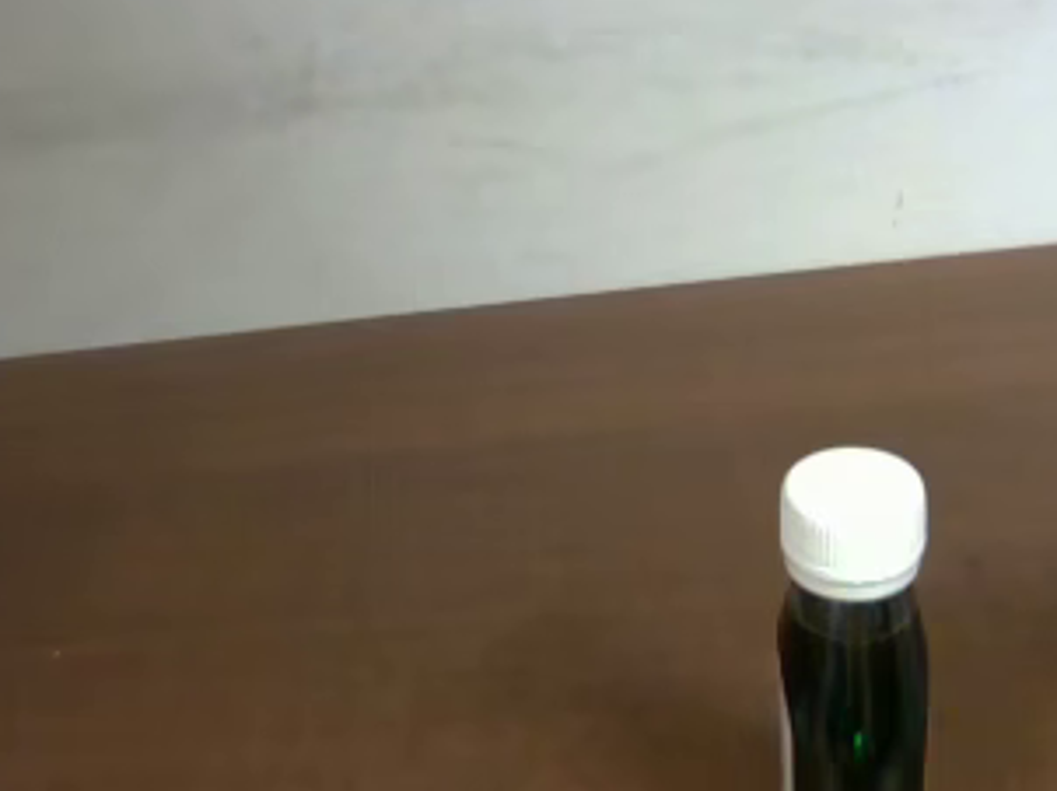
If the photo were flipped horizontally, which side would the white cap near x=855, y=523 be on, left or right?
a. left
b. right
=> a. left
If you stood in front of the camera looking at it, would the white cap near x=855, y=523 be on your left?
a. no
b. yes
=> b. yes
